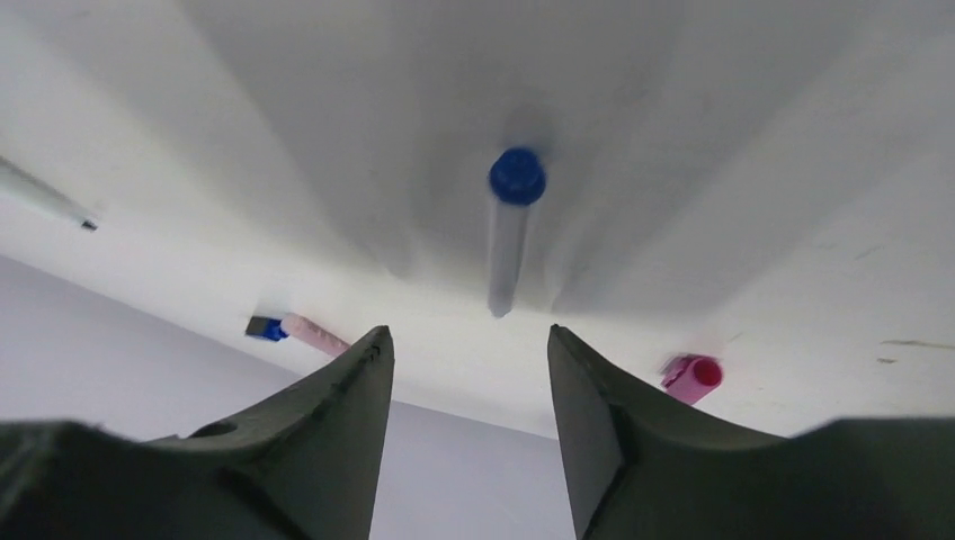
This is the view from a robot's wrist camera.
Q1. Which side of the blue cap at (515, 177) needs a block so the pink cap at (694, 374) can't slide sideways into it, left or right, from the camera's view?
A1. right

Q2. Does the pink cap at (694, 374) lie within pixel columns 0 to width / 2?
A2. no

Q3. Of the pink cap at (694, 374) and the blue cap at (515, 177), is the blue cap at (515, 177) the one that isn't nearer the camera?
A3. no

